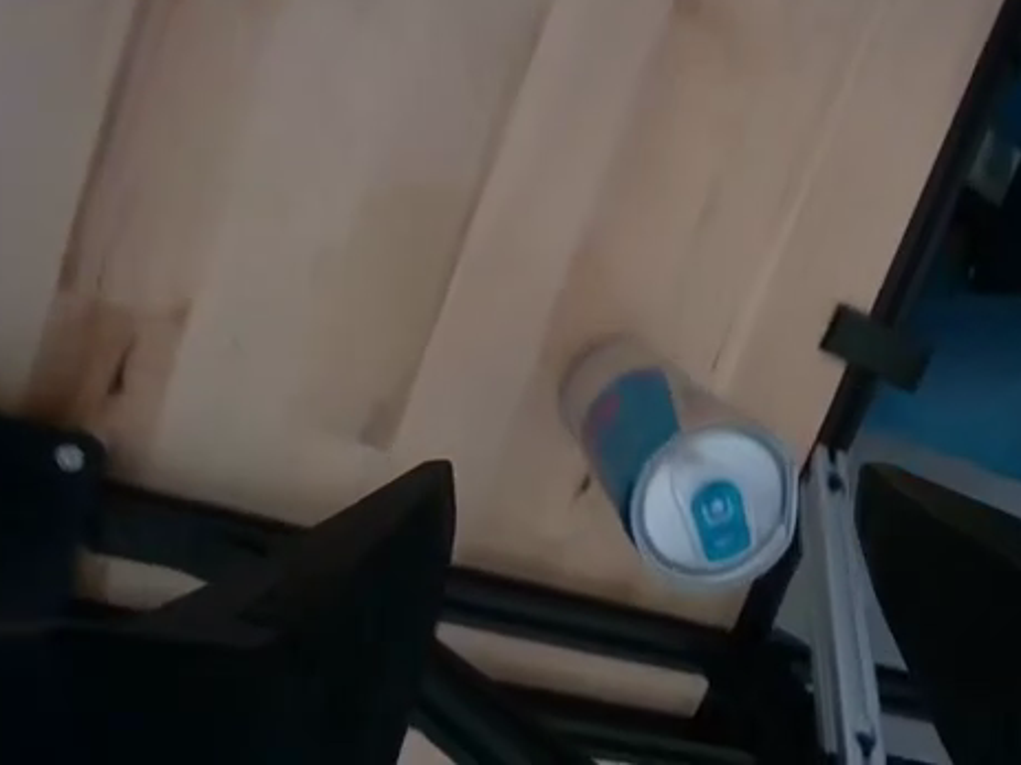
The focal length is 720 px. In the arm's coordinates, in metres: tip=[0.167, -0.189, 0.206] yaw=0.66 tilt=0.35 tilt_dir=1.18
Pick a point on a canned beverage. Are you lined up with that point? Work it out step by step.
Canned beverage: at (693, 468)
Where the gripper would land: (483, 336)
Offset right in the picture ≈ 0.042 m
Offset up in the picture ≈ -0.025 m
Picture right, in the arm's axes = (cos(yaw), sin(yaw)) = (cos(0.66), sin(0.66)) = (0.790, 0.613)
Picture up, in the arm's axes = (-sin(yaw), cos(yaw)) = (-0.613, 0.790)
Move = offset right × picture right + offset up × picture up = 0.042 × (0.790, 0.613) + (-0.025) × (-0.613, 0.790) = (0.049, 0.006) m
Goal = tip + move = (0.167, -0.189) + (0.049, 0.006) = (0.216, -0.183) m
Distance to move = √(0.049² + 0.006²) = 0.049 m
Lined up (within 0.02 m)? 0.049 ≥ 0.02, so no
